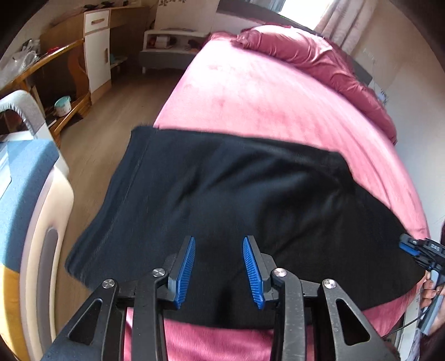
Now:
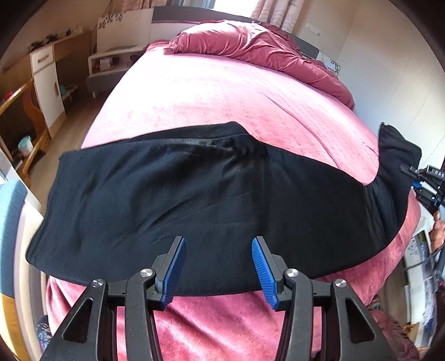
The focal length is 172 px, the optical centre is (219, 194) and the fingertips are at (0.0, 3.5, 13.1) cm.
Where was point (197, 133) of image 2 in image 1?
[312, 155]
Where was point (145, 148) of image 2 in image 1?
[267, 157]
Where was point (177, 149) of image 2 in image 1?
[300, 169]
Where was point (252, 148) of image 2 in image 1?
[349, 183]
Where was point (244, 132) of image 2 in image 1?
[345, 165]
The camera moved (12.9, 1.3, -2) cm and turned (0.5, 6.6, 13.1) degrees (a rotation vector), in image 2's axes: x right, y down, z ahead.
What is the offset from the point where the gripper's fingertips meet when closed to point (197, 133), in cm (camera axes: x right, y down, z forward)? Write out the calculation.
Match in image 1: (312, 155)
Lens distortion: too large to triangulate
Estimated depth ~ 26.0 cm
Right of the camera ~ -3.6 cm
Down from the camera ~ -9.8 cm
Offset = (right, down, depth) - fingertips = (-3.6, -9.8, 26.0) - (0.0, 3.5, 13.1) = (-3.6, -13.3, 12.9) cm
Is that point where the fingertips would close? no
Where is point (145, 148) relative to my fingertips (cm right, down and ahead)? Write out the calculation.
Match in image 1: (267, 157)
Lens distortion: too large to triangulate
Estimated depth ~ 22.3 cm
Right of the camera ~ -10.6 cm
Down from the camera ~ -6.5 cm
Offset = (right, down, depth) - fingertips = (-10.6, -6.5, 22.3) - (0.0, 3.5, 13.1) = (-10.6, -10.0, 9.2) cm
Is that point where the fingertips would close? no
